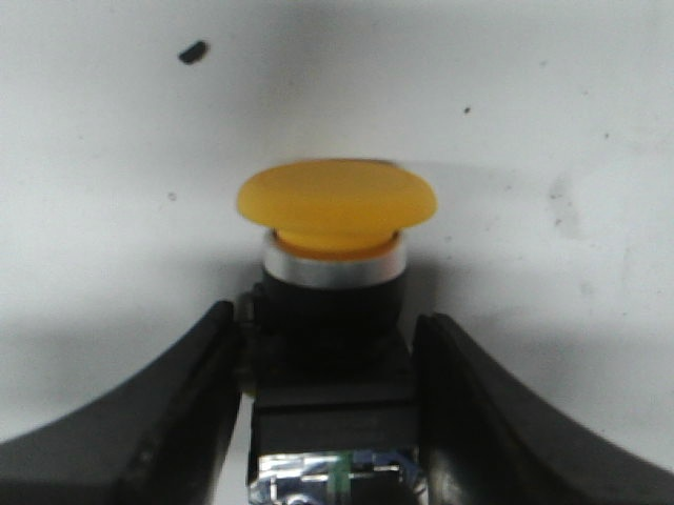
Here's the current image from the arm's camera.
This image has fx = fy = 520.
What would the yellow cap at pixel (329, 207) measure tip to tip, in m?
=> My estimate is 0.042 meters.
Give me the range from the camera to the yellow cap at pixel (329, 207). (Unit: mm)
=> 100 millimeters, roughly.
